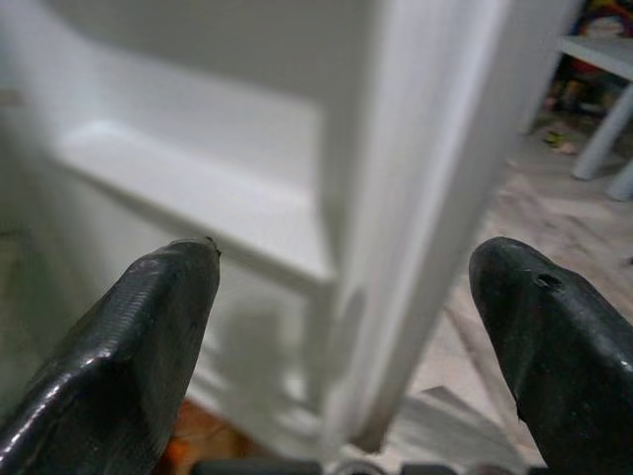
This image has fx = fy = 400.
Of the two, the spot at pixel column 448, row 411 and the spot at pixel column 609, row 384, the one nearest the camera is the spot at pixel column 609, row 384.
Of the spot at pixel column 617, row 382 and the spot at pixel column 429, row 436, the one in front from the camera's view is the spot at pixel column 617, row 382.
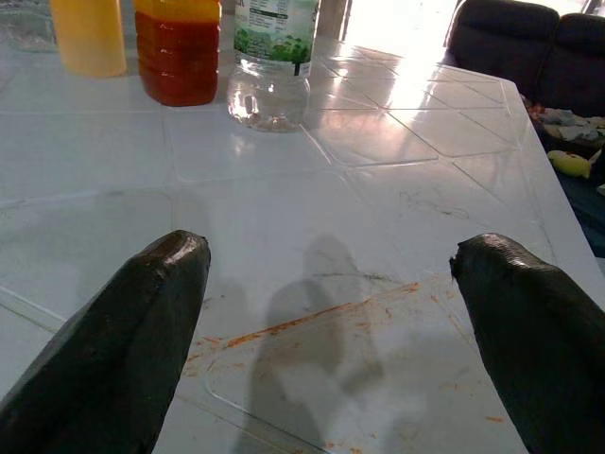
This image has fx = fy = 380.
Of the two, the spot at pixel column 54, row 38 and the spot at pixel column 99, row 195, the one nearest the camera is the spot at pixel column 99, row 195.
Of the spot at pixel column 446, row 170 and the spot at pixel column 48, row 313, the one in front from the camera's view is the spot at pixel column 48, row 313.
